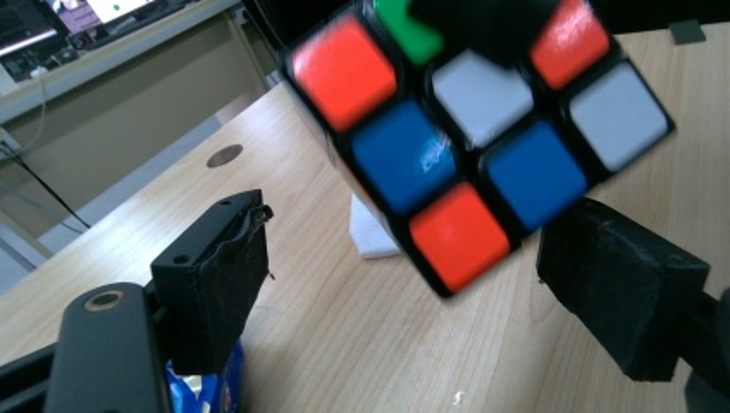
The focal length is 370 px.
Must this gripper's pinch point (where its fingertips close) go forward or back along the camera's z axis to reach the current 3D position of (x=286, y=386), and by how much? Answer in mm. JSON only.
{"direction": "forward", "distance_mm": 87}

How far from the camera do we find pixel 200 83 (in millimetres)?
1598

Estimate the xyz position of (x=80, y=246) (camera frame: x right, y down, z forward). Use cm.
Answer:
(-30.7, 4.5, 40.2)

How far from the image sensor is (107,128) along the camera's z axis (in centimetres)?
136.2

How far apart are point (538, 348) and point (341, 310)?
10.9 centimetres

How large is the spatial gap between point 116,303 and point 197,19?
1.771m

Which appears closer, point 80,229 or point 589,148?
point 589,148

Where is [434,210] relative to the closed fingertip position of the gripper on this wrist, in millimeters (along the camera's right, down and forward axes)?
(4, -6, -35)

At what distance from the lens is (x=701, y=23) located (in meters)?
0.366

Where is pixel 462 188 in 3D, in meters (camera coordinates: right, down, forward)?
(0.021, -0.004, 0.077)

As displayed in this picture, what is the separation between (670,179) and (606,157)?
0.645 ft

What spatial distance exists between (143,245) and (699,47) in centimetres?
52.9

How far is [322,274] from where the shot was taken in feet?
0.835

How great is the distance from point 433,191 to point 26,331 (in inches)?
15.56

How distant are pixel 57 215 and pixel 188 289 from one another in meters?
1.629

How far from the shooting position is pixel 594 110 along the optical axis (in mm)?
74

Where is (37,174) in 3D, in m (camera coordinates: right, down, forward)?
(-1.090, -0.103, 1.237)

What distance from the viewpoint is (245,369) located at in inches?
8.49

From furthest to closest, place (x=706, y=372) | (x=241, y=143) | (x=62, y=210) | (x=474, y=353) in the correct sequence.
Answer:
1. (x=62, y=210)
2. (x=241, y=143)
3. (x=474, y=353)
4. (x=706, y=372)

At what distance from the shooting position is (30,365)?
58 mm

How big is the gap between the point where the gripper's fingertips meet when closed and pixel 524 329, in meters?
0.112

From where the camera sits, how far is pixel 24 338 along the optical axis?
12.05 inches

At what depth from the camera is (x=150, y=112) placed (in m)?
1.465

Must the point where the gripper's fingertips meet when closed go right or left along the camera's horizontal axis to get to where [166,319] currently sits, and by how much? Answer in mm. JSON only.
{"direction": "left", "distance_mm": 46}

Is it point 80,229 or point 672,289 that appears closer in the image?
point 672,289

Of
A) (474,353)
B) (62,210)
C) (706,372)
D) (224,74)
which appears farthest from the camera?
(224,74)

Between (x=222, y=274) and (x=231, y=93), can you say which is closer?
(x=222, y=274)
